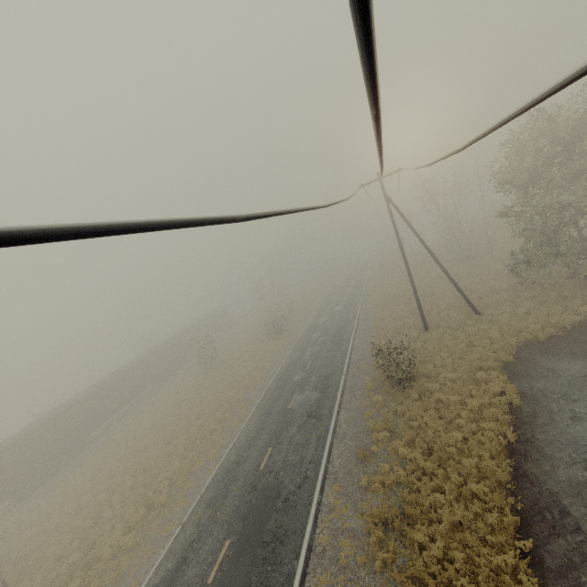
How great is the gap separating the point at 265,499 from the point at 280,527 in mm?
1833

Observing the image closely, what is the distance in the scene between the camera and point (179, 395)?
34469 mm

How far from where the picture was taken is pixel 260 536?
1184 cm

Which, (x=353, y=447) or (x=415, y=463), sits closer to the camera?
(x=415, y=463)

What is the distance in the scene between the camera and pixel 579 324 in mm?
16078

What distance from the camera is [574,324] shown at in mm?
16141

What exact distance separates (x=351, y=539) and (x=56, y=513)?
2236 centimetres

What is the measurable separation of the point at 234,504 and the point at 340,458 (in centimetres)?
554

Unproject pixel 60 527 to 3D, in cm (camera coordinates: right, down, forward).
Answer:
(-1546, 1552, 1944)

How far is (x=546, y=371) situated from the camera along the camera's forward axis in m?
14.1

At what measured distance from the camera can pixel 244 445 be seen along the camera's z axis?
727 inches

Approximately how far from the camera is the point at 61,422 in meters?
28.2

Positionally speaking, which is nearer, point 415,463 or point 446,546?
point 446,546

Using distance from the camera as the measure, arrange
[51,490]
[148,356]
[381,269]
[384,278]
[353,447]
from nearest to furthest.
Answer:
1. [353,447]
2. [51,490]
3. [148,356]
4. [384,278]
5. [381,269]

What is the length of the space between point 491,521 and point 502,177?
19515 millimetres

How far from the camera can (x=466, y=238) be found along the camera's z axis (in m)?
33.5

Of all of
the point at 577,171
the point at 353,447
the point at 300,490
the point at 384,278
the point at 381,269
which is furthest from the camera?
the point at 381,269

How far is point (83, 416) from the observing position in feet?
98.3

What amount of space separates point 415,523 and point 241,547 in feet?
22.4

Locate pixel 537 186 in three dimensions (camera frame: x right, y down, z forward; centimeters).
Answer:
(1403, -615, 1691)

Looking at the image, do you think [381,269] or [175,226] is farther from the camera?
[381,269]
